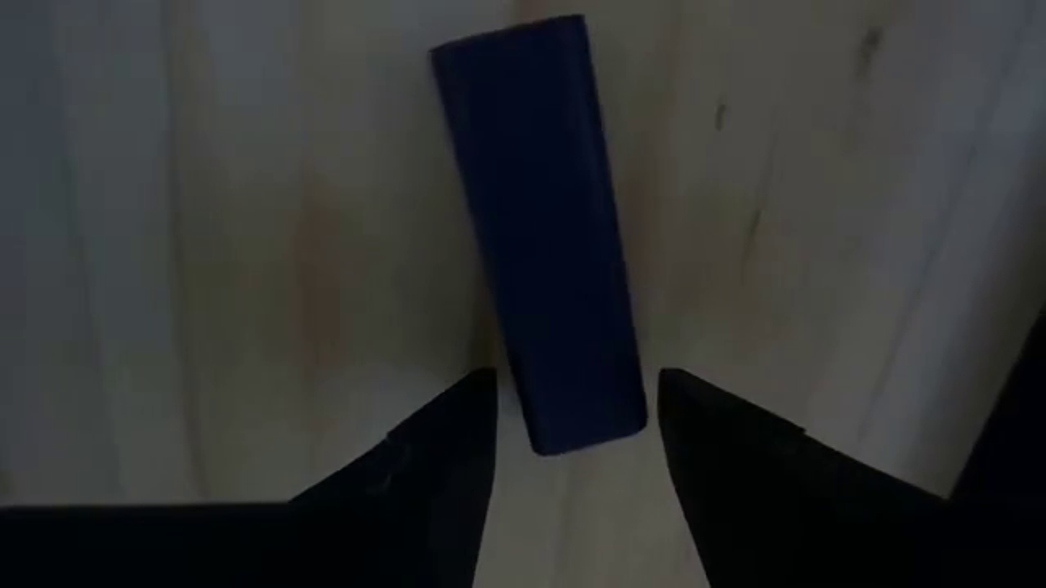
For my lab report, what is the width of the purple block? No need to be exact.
24 mm.

